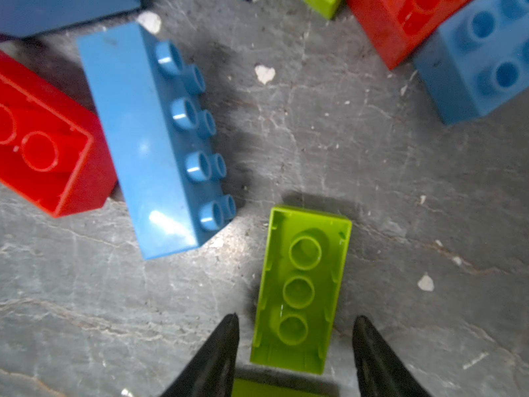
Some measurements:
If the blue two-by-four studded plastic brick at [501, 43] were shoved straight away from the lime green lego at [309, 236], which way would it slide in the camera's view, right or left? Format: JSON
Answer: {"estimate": "right"}
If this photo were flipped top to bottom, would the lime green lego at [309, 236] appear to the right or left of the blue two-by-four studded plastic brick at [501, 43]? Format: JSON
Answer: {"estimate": "left"}
